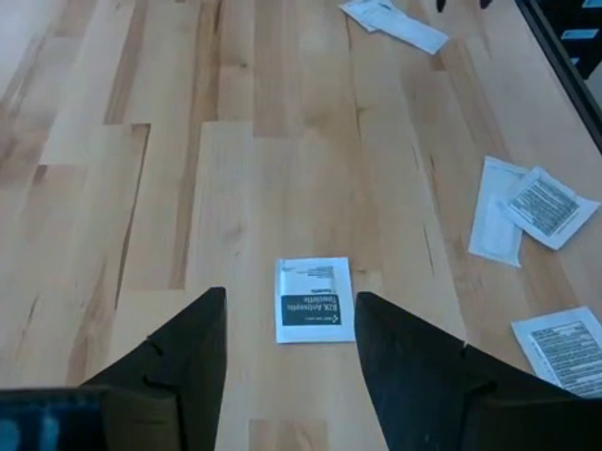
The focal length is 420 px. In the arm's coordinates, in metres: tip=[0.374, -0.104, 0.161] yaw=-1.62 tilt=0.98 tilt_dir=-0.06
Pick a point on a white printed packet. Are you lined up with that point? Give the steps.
White printed packet: at (312, 282)
Spot straight below the gripper: (274, 428)
Offset right in the picture ≈ 0.027 m
Offset up in the picture ≈ 0.087 m
Picture right, in the arm's axes = (cos(yaw), sin(yaw)) = (cos(-1.62), sin(-1.62)) = (-0.049, -0.999)
Picture up, in the arm's axes = (-sin(yaw), cos(yaw)) = (0.999, -0.049)
Move = offset right * picture right + offset up * picture up = 0.027 * (-0.049, -0.999) + 0.087 * (0.999, -0.049) = (0.086, -0.031) m
New position = tip + move = (0.374, -0.104) + (0.086, -0.031) = (0.460, -0.135) m
Length of the move = sqrt(0.086^2 + (-0.031)^2) = 0.091 m
Lined up (within 0.02 m)? 0.091 >= 0.02, so no
